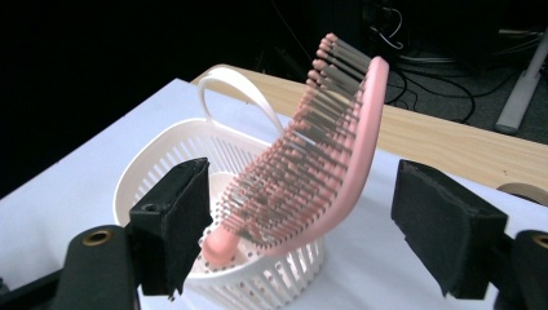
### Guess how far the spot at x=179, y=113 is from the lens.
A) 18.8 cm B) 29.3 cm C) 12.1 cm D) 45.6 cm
D) 45.6 cm

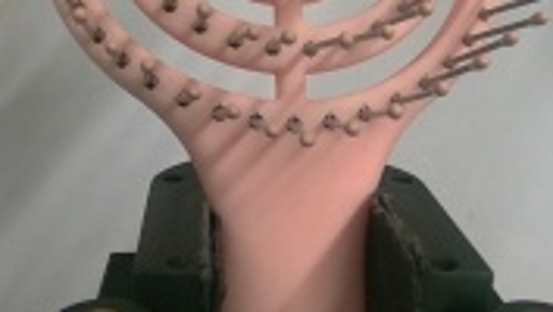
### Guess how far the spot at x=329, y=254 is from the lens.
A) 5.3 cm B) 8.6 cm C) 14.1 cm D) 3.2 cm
B) 8.6 cm

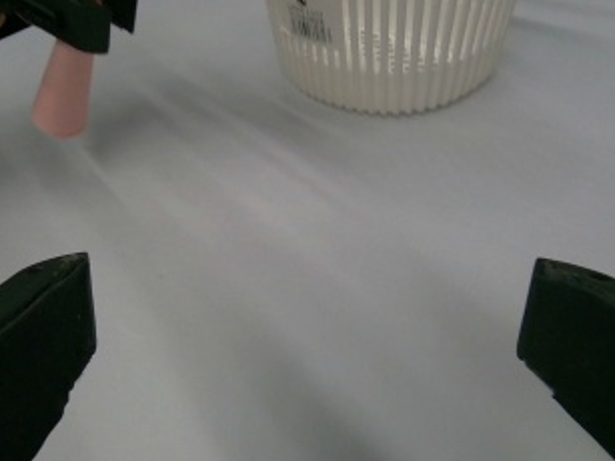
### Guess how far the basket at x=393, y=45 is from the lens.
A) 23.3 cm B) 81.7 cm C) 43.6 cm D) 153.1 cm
A) 23.3 cm

